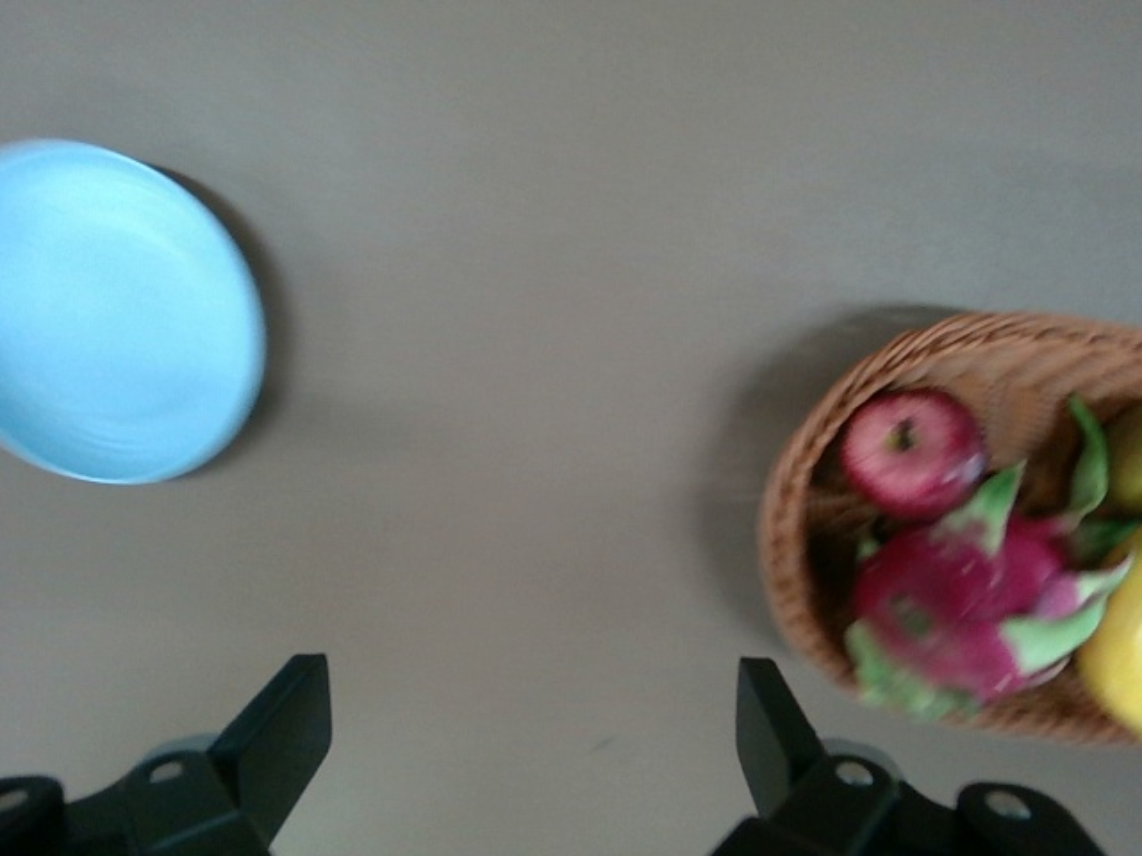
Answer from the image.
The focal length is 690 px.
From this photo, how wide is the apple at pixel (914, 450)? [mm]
Roughly 71 mm
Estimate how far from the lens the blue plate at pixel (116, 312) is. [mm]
Roughly 417 mm
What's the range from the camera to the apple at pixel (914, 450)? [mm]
Roughly 357 mm
